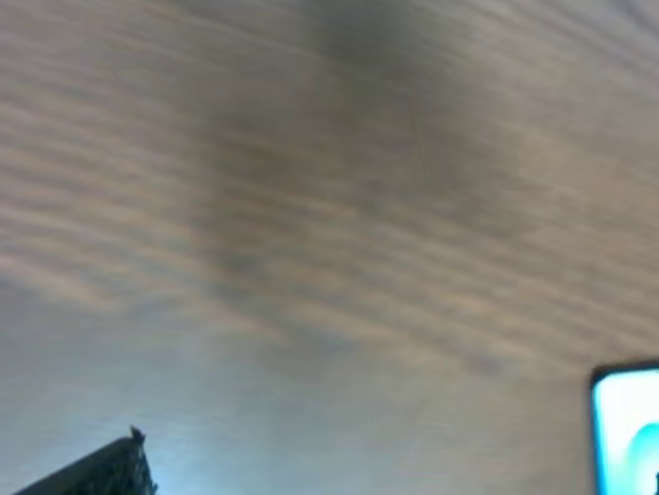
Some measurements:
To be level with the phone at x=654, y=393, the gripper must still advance 0.174 metres.
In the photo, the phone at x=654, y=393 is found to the right of the gripper.
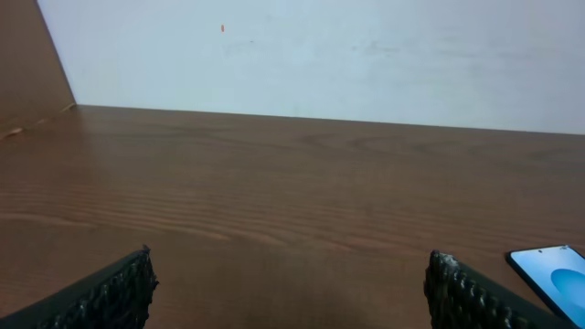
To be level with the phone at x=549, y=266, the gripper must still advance 0.146 metres.
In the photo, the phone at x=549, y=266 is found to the right of the gripper.
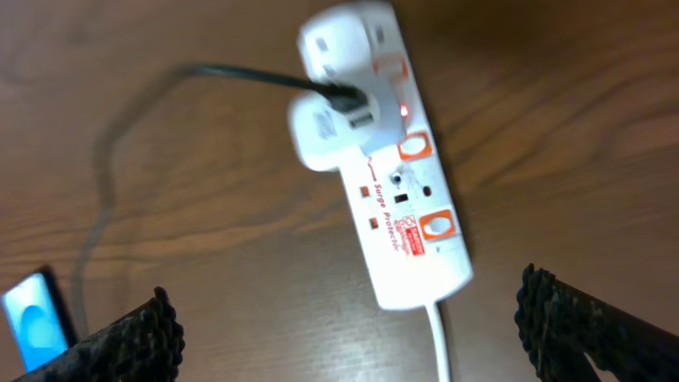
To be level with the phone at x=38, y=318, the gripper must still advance 0.193 metres.
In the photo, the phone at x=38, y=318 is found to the left of the gripper.
